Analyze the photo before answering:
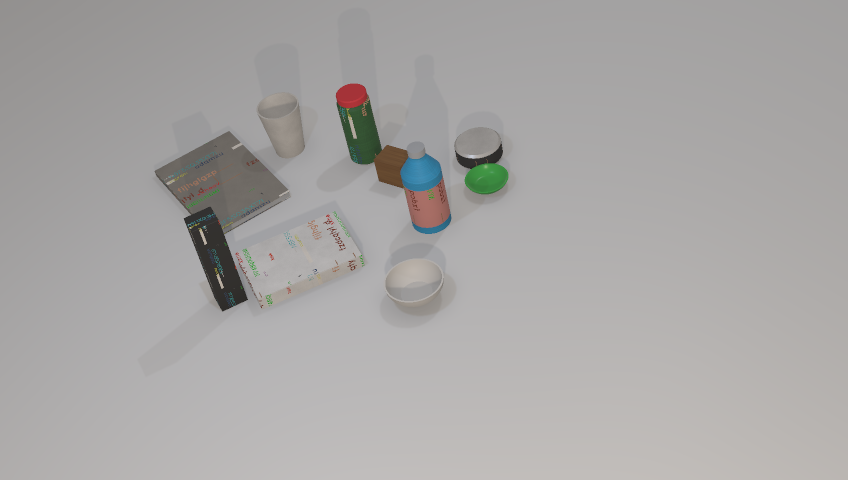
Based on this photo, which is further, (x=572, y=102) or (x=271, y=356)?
(x=572, y=102)

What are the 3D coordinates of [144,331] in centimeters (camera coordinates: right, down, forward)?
(-47.0, 15.4, 237.7)

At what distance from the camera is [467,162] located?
2.521 m

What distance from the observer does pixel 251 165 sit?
8.616 ft

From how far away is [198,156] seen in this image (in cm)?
267.2

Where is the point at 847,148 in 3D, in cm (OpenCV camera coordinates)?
(72.3, -15.6, 241.2)

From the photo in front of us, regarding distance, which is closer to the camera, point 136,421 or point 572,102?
point 136,421

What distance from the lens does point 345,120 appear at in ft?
8.271

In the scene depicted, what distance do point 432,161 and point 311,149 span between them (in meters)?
0.370

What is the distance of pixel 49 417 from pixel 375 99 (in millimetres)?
882

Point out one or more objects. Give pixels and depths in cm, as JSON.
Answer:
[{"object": "box", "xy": [216, 258], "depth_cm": 230.5}, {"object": "block", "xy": [390, 165], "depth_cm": 250.2}]

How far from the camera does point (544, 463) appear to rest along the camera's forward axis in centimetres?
204.4

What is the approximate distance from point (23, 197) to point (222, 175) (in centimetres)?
39.9

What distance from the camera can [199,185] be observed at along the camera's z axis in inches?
102.74

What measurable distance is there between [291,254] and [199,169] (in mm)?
338

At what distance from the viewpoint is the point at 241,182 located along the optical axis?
2.595m

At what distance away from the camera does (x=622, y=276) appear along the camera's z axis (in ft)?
7.495
